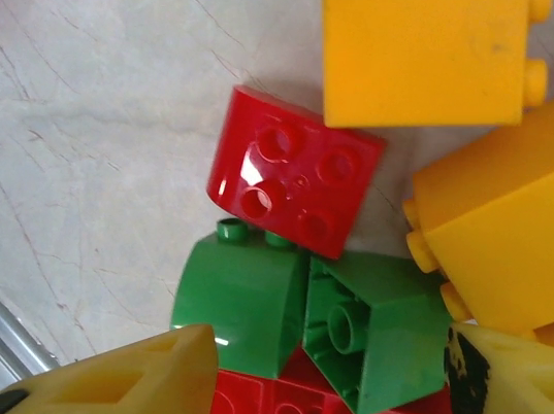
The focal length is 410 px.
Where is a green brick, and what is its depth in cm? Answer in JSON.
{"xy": [243, 279], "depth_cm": 10.9}
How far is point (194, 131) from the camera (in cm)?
12.8
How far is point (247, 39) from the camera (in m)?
0.12
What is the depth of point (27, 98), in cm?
14.2
